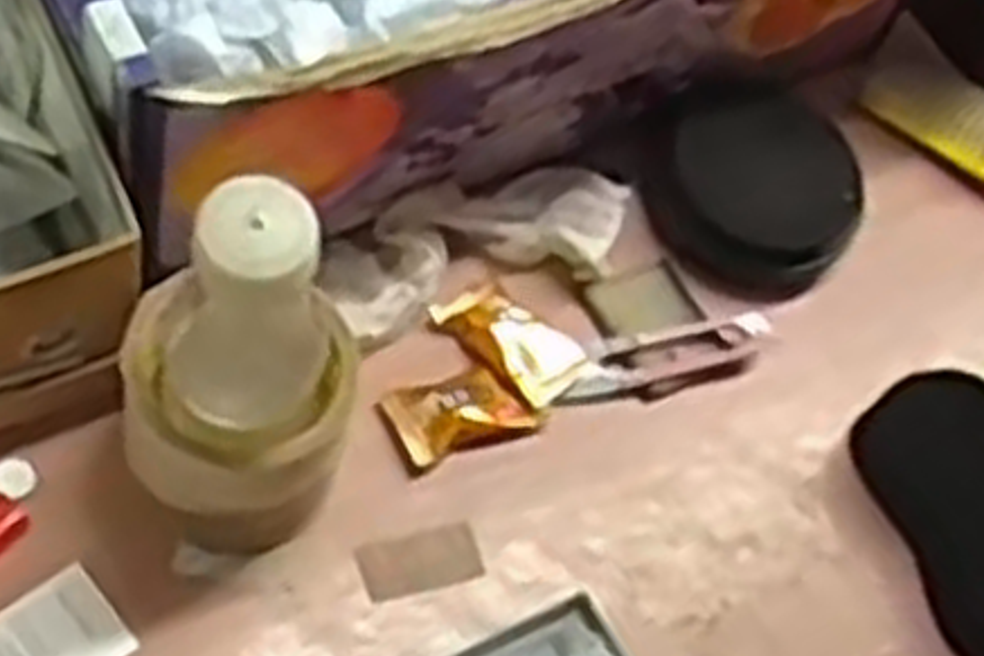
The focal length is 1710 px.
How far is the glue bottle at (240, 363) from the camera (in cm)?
62.7
